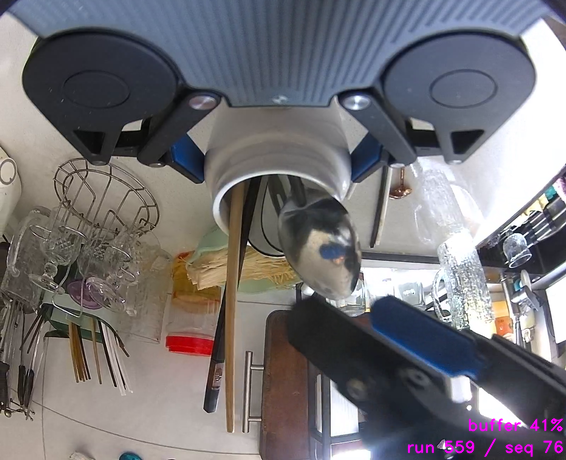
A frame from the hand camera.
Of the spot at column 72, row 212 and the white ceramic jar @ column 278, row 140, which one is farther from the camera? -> That would be the spot at column 72, row 212.
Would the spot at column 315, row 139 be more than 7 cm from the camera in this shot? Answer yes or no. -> yes
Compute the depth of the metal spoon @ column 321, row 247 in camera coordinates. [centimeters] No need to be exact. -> Maybe 10 cm.
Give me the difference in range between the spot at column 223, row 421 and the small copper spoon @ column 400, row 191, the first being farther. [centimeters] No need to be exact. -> That's about 9 cm.
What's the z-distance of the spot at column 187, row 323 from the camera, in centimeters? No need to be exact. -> It's 37 cm away.
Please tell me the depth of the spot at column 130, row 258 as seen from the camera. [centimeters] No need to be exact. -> 28 cm.
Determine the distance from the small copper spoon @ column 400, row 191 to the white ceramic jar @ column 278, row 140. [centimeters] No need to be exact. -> approx 24 cm
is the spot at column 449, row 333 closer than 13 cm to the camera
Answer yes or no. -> yes
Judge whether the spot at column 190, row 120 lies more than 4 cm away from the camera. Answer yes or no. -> yes
